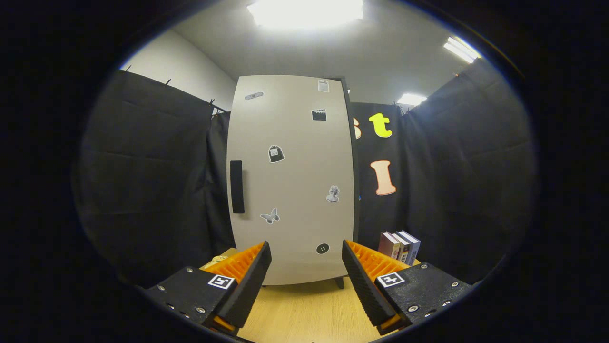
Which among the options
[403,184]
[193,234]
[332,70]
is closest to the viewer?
[193,234]

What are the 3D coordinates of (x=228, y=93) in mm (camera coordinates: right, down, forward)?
(-1158, -1387, 1708)

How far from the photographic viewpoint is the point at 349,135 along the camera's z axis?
0.422 metres

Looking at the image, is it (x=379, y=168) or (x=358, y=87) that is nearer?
(x=379, y=168)

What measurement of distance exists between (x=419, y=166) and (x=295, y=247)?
3.579 feet

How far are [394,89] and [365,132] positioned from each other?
191.4 centimetres

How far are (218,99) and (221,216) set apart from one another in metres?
1.657

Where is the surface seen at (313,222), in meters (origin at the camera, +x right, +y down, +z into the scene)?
(0.013, 0.129, 0.380)

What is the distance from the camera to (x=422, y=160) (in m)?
0.926

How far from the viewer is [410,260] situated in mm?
421

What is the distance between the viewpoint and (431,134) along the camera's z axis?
815 mm

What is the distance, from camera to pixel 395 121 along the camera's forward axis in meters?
1.179

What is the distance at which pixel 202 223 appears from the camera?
0.914m

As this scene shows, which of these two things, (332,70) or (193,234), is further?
(332,70)

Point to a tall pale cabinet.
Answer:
[291, 181]

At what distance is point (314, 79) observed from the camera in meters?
0.404

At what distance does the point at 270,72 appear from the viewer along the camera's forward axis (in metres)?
1.813

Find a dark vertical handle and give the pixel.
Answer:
(237,186)

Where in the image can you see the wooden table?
[304, 312]

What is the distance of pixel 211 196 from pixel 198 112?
2.864 ft
